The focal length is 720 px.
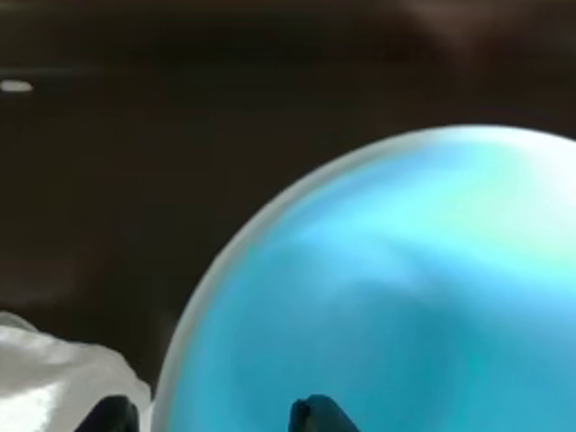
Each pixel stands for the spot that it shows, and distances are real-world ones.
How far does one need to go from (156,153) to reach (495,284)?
0.081 metres

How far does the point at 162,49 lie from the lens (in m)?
0.169

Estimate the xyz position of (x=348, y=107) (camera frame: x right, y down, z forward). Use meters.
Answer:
(0.015, -0.027, 0.181)

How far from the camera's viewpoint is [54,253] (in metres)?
0.157

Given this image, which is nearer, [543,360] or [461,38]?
[543,360]

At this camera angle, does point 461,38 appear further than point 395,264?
Yes

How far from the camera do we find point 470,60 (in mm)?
194

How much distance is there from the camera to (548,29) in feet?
0.661

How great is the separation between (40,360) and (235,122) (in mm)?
70

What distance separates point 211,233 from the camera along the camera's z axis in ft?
0.550

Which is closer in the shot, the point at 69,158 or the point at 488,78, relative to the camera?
the point at 69,158

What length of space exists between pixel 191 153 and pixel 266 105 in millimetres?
23

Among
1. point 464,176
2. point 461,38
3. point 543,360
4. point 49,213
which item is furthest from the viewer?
point 461,38

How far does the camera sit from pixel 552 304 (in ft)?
0.391

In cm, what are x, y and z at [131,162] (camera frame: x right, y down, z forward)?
(-3.6, -1.2, 16.4)

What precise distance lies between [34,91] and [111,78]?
1.8 cm

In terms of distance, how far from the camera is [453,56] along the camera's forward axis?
19.2 centimetres

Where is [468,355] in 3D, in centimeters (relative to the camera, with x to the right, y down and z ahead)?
(3.2, 2.5, 13.5)

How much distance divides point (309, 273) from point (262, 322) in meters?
0.012

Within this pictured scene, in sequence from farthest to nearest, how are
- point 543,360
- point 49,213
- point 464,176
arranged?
1. point 49,213
2. point 543,360
3. point 464,176

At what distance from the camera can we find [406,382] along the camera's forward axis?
0.140 meters

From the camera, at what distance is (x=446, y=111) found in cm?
19.0
